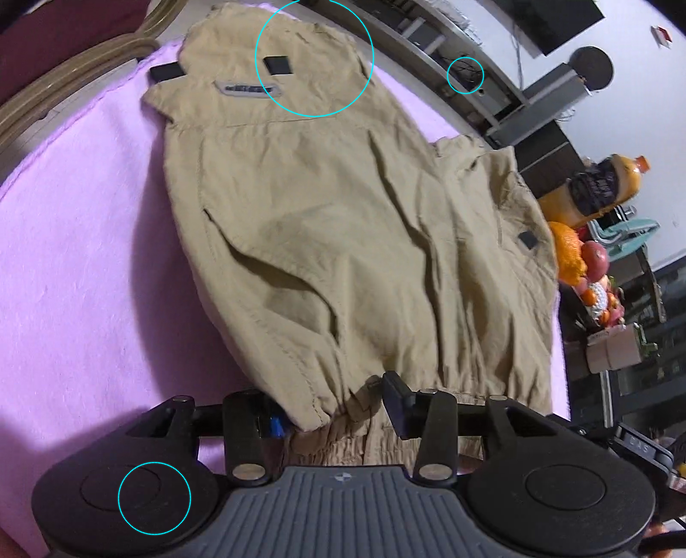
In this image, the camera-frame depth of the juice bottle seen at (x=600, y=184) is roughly 387 millimeters.
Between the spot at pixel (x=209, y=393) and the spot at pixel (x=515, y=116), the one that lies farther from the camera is the spot at pixel (x=515, y=116).
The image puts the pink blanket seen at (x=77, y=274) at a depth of 110 millimeters.
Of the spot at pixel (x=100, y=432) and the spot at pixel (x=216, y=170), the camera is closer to the spot at pixel (x=100, y=432).
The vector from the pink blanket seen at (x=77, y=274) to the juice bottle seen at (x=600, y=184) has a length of 657 millimeters.
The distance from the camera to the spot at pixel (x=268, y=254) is 145 millimeters.
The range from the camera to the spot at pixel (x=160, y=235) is 143 millimeters.
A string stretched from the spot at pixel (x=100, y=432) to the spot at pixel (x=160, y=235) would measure 101 millimeters.
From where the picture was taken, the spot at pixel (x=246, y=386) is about 146 millimeters away.
